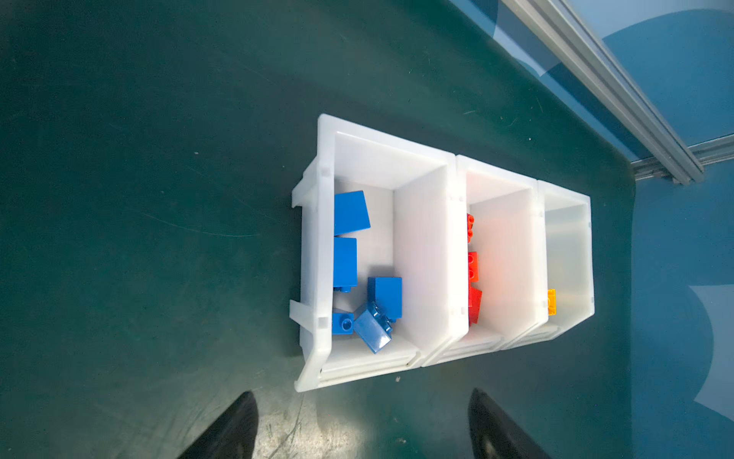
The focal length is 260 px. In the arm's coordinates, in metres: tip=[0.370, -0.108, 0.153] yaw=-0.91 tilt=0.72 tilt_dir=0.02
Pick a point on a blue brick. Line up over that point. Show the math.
Blue brick: pixel (345, 244)
Where the gripper would land: (282, 324)
Error right in the image ≈ 0.043 m
Error up in the image ≈ 0.062 m
Image right, in the arm's axes = (cos(yaw), sin(yaw)) = (cos(-0.91), sin(-0.91)) = (0.614, -0.790)
Image up, in the arm's axes = (-sin(yaw), cos(yaw)) = (0.790, 0.614)
Move = error right × image right + error up × image up = 0.043 × (0.614, -0.790) + 0.062 × (0.790, 0.614) = (0.075, 0.004) m
Target = tip + move = (0.370, -0.108) + (0.075, 0.004) = (0.445, -0.104) m
Length of the move = √(0.075² + 0.004²) = 0.075 m
Lined up to begin with (within 0.02 m)? 0.075 ≥ 0.02, so no
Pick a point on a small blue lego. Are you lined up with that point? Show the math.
Small blue lego: pixel (350, 204)
Where the gripper would land: (282, 324)
Error right in the image ≈ 0.047 m
Error up in the image ≈ 0.094 m
Image right, in the arm's axes = (cos(yaw), sin(yaw)) = (cos(-0.91), sin(-0.91)) = (0.614, -0.790)
Image up, in the arm's axes = (-sin(yaw), cos(yaw)) = (0.790, 0.614)
Move = error right × image right + error up × image up = 0.047 × (0.614, -0.790) + 0.094 × (0.790, 0.614) = (0.103, 0.021) m
Target = tip + move = (0.370, -0.108) + (0.103, 0.021) = (0.473, -0.087) m
Length of the move = √(0.103² + 0.021²) = 0.105 m
Lined up (within 0.02 m)? 0.105 ≥ 0.02, so no
